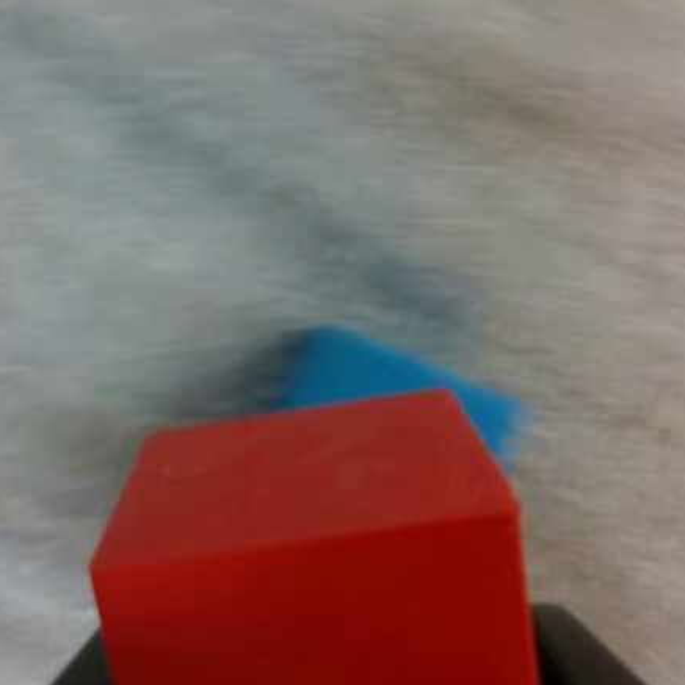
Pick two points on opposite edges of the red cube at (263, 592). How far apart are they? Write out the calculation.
Physical span ≈ 3.7 cm
Edges: (101, 614), (522, 559)
Span in the image = sqrt((522 - 101)^2 + (614 - 559)^2) = 425 px
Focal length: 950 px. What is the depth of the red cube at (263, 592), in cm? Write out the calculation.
Depth = focal length * physical span / span in the image = 950 * 3.7 / 425 = 8.3 cm
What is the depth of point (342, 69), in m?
0.205
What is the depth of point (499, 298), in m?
0.219
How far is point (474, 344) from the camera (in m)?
0.220
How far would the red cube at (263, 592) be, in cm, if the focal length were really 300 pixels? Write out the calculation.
Depth = focal length * physical span / span in the image = 300 * 3.7 / 425 = 2.6 cm
